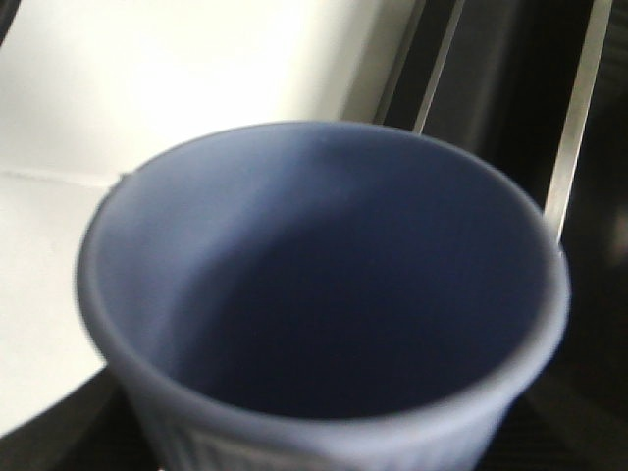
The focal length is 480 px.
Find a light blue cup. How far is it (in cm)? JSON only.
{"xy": [315, 296], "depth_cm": 11.7}
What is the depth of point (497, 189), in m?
0.09
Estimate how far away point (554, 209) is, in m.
0.33
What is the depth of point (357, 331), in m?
0.12
